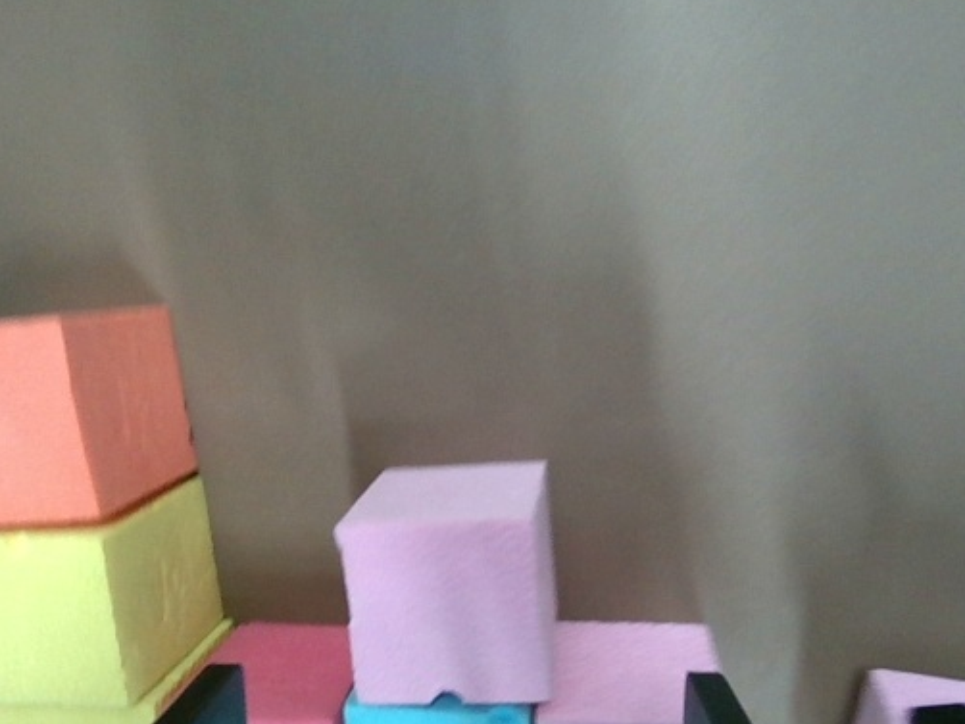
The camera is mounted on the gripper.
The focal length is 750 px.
gripper right or left of the pinkish-red block at 49,419? right
Is the pink cube at 445,546 to the left or right of the pinkish-red block at 49,419 in the image? right
With the pink cube at 445,546 as the fixed target, is the pinkish-red block at 49,419 moved down or up in the image? down
